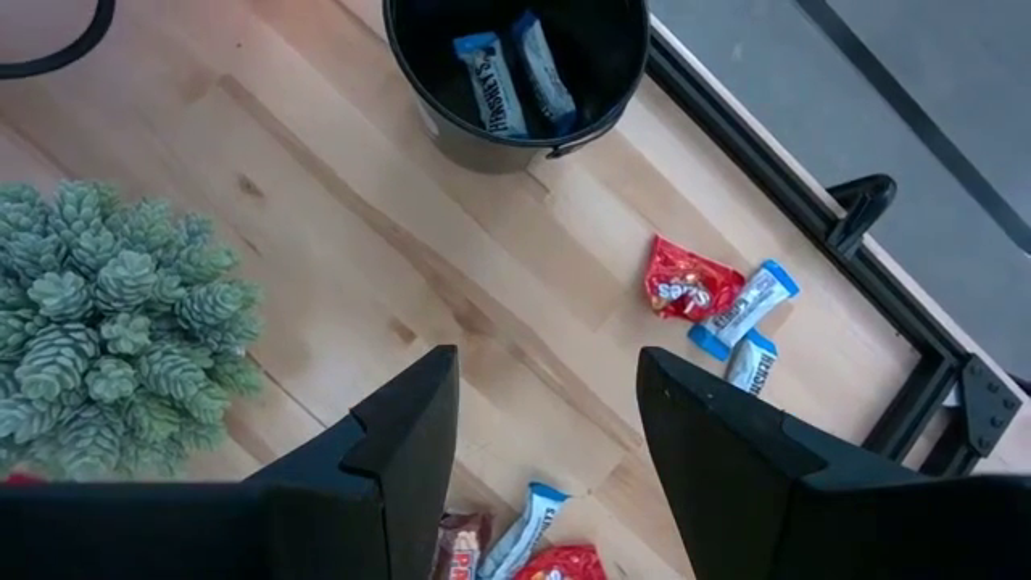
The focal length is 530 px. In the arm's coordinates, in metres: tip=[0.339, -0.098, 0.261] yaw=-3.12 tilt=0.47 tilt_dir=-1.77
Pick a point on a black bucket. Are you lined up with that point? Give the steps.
Black bucket: pixel (596, 29)
Spot straight below the gripper: (486, 347)
Error right in the picture ≈ 0.067 m
Error up in the picture ≈ 0.207 m
Picture right, in the arm's axes = (cos(yaw), sin(yaw)) = (cos(-3.12), sin(-3.12)) = (-1.000, -0.022)
Picture up, in the arm's axes = (-sin(yaw), cos(yaw)) = (0.022, -1.000)
Move = error right × picture right + error up × picture up = 0.067 × (-1.000, -0.022) + 0.207 × (0.022, -1.000) = (-0.062, -0.208) m
Target = tip + move = (0.339, -0.098) + (-0.062, -0.208) = (0.277, -0.306) m
Length of the move = √((-0.062)² + (-0.208)²) = 0.217 m
Lined up (within 0.02 m)? 0.217 ≥ 0.02, so no
